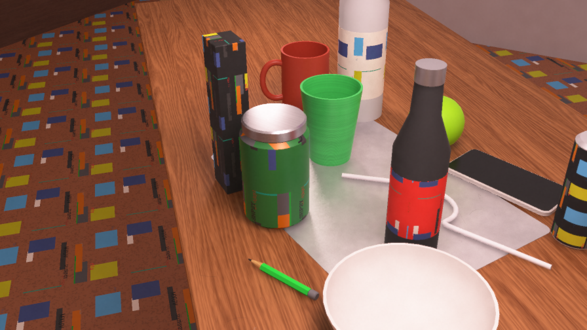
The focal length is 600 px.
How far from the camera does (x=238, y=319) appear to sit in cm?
61.2

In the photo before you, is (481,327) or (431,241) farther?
(431,241)

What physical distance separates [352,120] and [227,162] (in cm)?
18.4

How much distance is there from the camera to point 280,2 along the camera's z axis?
1555mm

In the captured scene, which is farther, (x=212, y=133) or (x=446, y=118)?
(x=446, y=118)

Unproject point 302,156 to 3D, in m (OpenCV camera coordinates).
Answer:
(0.010, -0.010, 0.696)

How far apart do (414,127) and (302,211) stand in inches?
7.85

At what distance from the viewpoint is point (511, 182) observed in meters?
0.81

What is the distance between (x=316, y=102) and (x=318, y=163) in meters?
0.10

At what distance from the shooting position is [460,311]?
60.0 centimetres

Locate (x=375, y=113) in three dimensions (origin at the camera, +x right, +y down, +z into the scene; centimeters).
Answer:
(13.2, -8.3, 97.8)

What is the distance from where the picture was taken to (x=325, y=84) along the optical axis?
34.25 inches

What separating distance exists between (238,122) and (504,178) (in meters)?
0.36

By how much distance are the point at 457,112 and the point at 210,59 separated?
1.199 ft

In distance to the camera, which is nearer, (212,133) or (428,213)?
(428,213)

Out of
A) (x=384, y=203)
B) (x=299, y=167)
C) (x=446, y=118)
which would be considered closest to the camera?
(x=299, y=167)

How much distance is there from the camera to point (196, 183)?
2.726ft

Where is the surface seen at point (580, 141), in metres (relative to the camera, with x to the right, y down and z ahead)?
(0.309, -0.025, 0.648)

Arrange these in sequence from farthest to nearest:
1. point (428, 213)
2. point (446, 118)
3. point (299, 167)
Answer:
point (446, 118), point (299, 167), point (428, 213)

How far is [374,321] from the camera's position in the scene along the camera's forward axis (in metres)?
0.60

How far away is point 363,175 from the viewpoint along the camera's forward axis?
2.717 ft

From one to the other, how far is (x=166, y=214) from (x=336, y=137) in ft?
4.34

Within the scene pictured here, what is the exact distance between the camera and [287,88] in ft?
3.20
